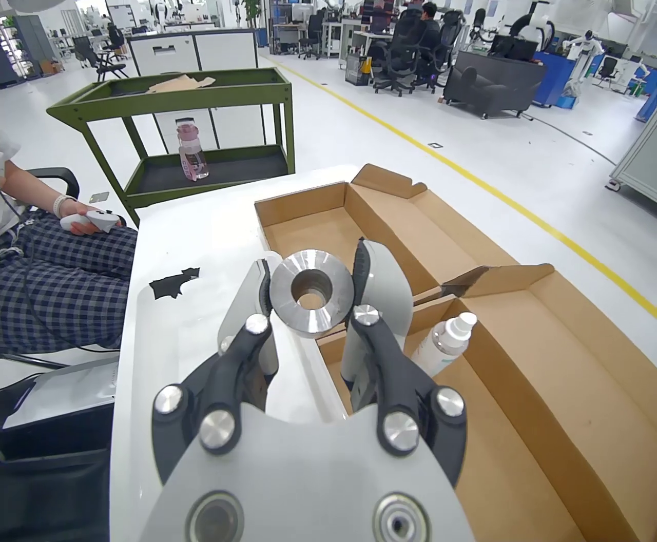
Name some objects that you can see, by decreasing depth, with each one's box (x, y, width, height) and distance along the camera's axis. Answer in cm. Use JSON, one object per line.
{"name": "black office chair", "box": [298, 13, 24, 47], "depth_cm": 457.8}
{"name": "black office chair", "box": [103, 24, 24, 37], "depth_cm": 387.6}
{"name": "black office chair", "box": [73, 36, 56, 46], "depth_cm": 380.5}
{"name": "black office chair", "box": [372, 20, 55, 77], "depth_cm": 352.4}
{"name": "black office chair", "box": [414, 10, 49, 84], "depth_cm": 348.3}
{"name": "black office chair", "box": [365, 9, 61, 69], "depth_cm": 314.3}
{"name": "black office chair", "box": [469, 8, 25, 37], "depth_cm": 308.6}
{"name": "white cabinet", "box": [128, 28, 137, 125], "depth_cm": 148.7}
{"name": "green utility cart", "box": [47, 68, 248, 157], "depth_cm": 105.2}
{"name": "pink water bottle", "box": [176, 118, 33, 63], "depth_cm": 103.5}
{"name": "black tape piece", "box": [149, 267, 51, 33], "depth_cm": 33.5}
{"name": "white spray bottle", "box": [411, 312, 66, 66], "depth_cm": 25.4}
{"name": "cardboard box", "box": [318, 296, 267, 246], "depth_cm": 24.3}

